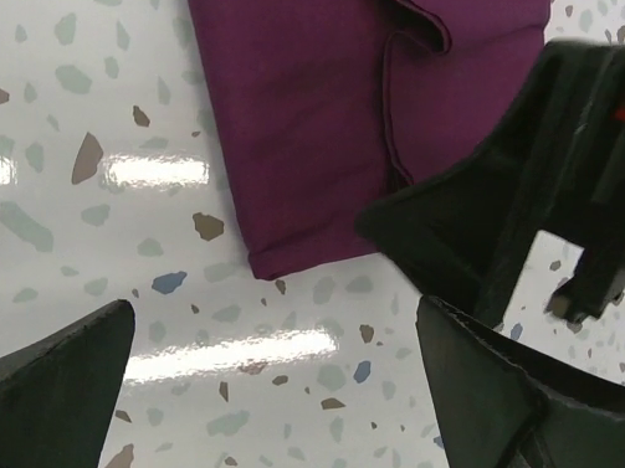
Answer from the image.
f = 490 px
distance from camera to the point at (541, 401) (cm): 7.6
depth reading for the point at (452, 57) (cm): 31.7
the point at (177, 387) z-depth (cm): 27.6
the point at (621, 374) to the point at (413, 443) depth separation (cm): 10.5
